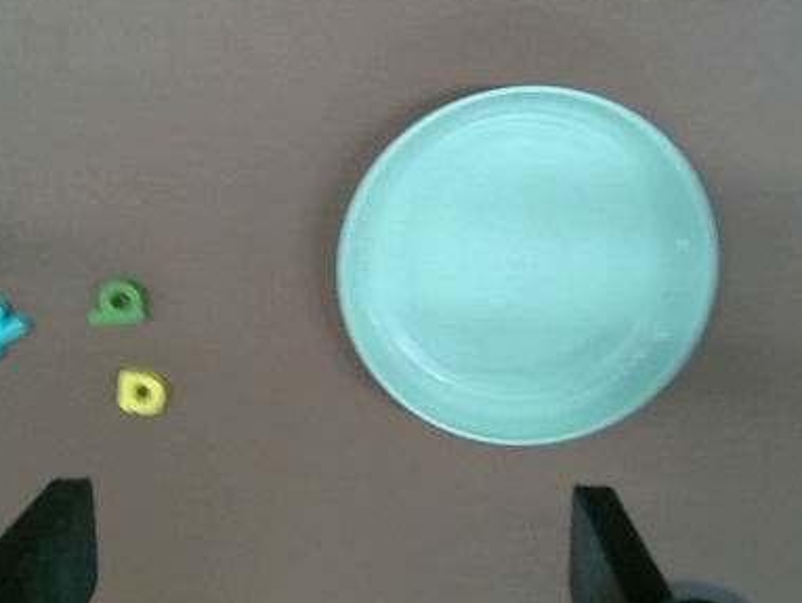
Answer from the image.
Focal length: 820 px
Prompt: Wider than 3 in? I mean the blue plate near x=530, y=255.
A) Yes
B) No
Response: A

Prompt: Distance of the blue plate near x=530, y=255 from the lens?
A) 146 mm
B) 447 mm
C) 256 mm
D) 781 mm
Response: B

